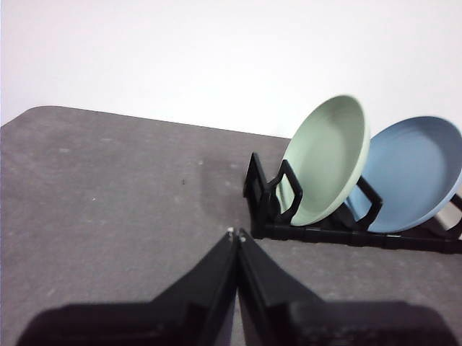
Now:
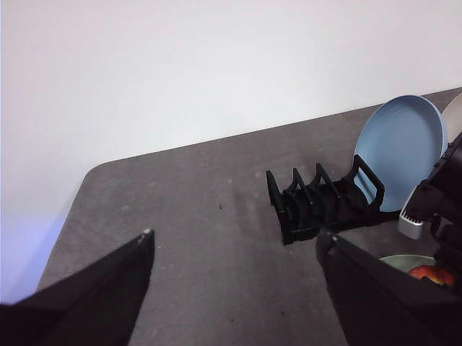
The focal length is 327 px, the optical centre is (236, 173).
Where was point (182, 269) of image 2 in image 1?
[116, 230]
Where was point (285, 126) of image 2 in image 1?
[270, 137]
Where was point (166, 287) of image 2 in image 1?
[87, 244]
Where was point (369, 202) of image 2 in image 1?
[356, 218]
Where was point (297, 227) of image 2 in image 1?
[273, 222]
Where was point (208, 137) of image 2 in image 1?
[187, 120]
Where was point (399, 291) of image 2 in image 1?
on the gripper
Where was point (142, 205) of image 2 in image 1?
[87, 154]
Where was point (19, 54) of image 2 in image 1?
out of view
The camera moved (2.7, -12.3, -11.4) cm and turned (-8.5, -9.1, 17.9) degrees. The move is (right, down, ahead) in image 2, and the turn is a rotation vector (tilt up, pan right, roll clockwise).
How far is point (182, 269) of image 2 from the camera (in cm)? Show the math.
In image 1: (116, 230)
Lens distortion: small
Without the rotation = (116, 230) rotated by (8.5, 9.1, -17.9) degrees = (188, 204)
Parallax in y = 204 - 269 = -65 px
Pixels from centre = 204 - 173 = 31 px
Depth = (focal length * move down - pixels from centre * move ahead) / parallax = (327 * (-12.3) - 31 * (-11.4)) / (-65) = (-4022.1 - (-353.4)) / (-65) = -3668.7 / (-65) = 56.4 cm
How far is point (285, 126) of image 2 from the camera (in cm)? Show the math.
In image 1: (270, 137)
Lens distortion: small
Without the rotation = (270, 137) rotated by (8.5, 9.1, -17.9) degrees = (303, 68)
Parallax in y = 68 - 126 = -58 px
Pixels from centre = 68 - 173 = -105 px
Depth = (focal length * move down - pixels from centre * move ahead) / parallax = (327 * (-12.3) - (-105) * (-11.4)) / (-58) = (-4022.1 - 1197) / (-58) = -5219.1 / (-58) = 90.0 cm
